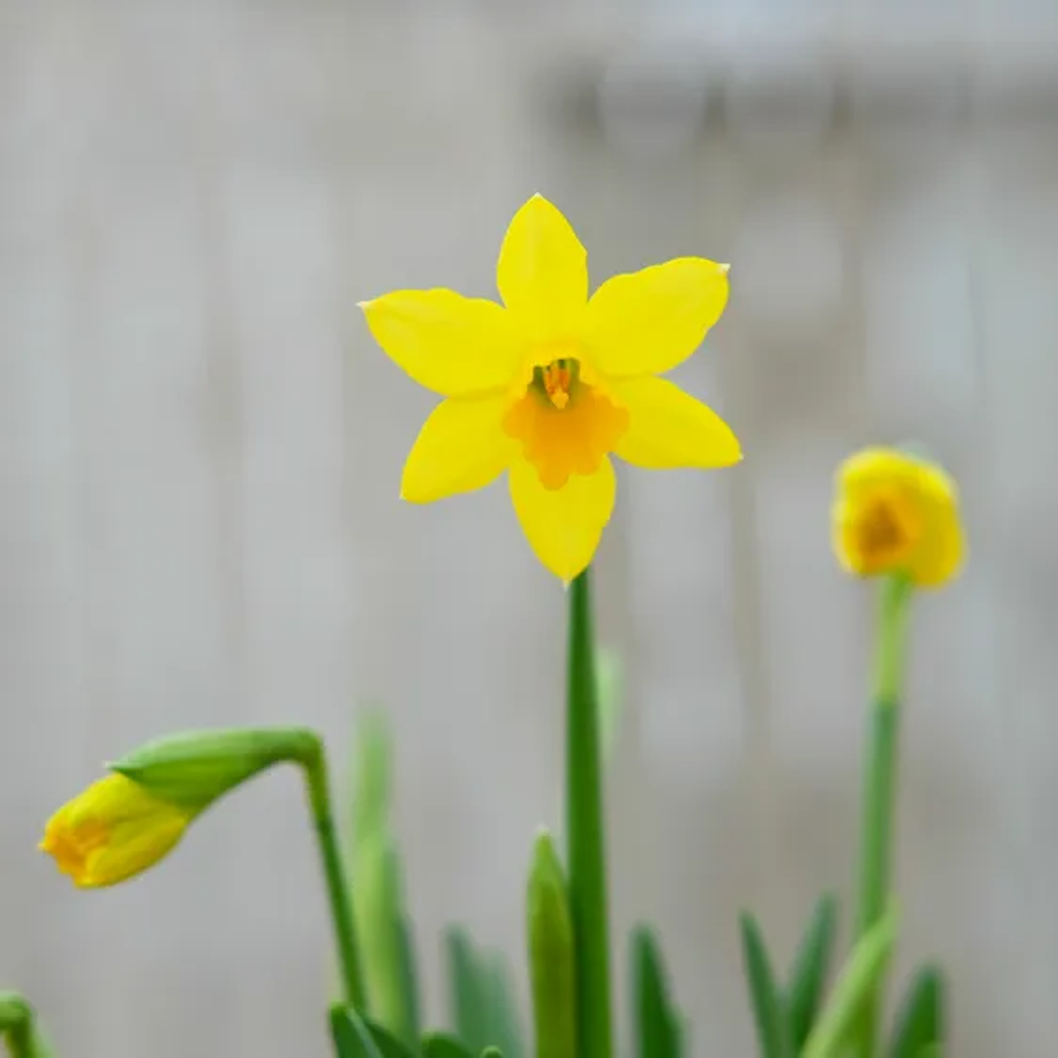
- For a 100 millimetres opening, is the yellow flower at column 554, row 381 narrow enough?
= Yes.
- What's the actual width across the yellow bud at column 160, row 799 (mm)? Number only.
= 14
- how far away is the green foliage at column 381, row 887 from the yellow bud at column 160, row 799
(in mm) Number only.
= 83
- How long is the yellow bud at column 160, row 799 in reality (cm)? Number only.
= 4.0
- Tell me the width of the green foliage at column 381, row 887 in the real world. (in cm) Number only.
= 0.9
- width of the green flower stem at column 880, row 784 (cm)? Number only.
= 0.5
